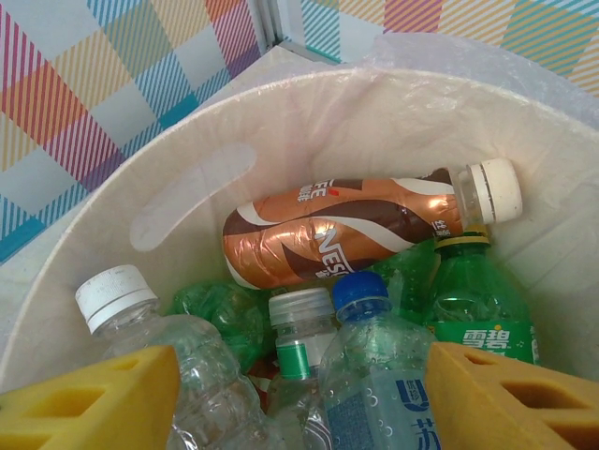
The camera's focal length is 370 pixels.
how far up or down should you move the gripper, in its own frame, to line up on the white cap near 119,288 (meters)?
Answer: The gripper should go 0.025 meters down.
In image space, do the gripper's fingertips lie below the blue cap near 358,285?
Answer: Yes.
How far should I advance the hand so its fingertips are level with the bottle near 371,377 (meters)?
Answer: Approximately 0.051 meters.
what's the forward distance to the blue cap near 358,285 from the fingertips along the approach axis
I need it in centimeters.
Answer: Something like 10.7 centimeters.
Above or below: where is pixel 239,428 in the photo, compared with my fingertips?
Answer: In the photo, pixel 239,428 is below the fingertips.
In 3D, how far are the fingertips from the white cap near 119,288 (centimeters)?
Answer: roughly 10.8 centimeters
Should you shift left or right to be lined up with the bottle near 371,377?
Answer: For the bottle near 371,377, it's right.
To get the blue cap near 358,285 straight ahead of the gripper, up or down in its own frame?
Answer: It's down.
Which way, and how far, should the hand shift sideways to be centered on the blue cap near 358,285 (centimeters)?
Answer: Approximately 3.5 centimeters to the right.
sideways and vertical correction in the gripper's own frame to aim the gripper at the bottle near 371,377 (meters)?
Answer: Move 0.033 meters to the right and 0.062 meters down.
